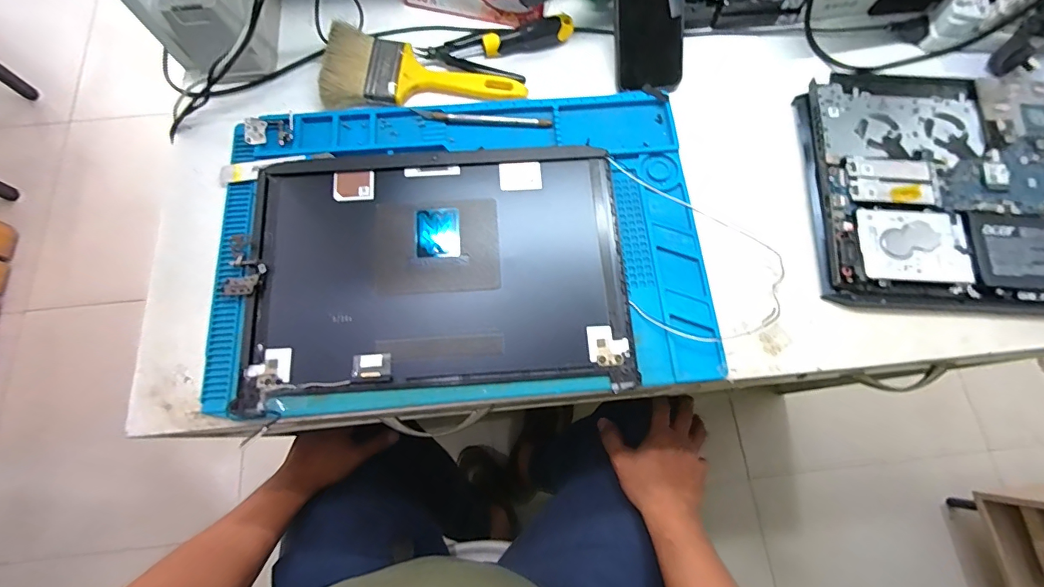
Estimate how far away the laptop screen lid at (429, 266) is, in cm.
43.9
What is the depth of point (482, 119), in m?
0.49
